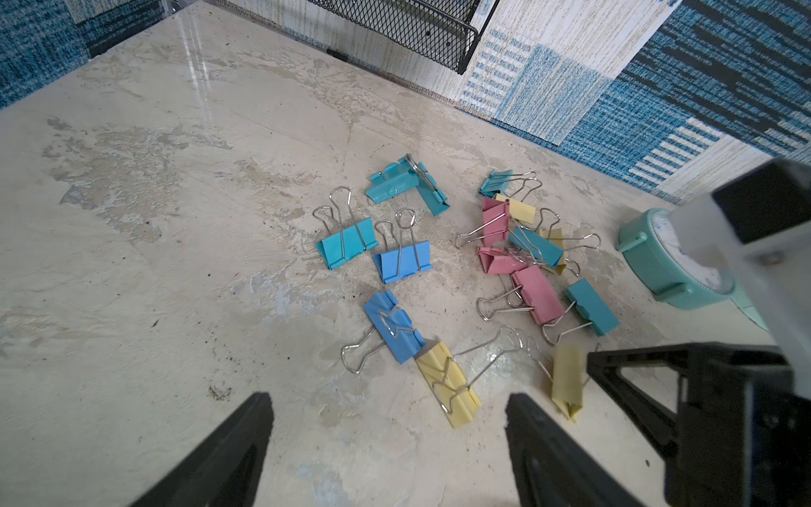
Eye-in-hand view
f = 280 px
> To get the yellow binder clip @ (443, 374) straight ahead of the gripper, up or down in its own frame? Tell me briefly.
The gripper should go down.
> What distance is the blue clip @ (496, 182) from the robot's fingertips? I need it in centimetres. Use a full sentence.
The distance separating the blue clip @ (496, 182) from the fingertips is 31.2 centimetres.
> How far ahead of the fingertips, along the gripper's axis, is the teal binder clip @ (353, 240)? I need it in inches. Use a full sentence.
Looking down the gripper's axis, the fingertips are behind the teal binder clip @ (353, 240) by 6.2 inches.
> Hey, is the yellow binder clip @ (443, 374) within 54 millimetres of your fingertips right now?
No
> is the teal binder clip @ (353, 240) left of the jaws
Yes
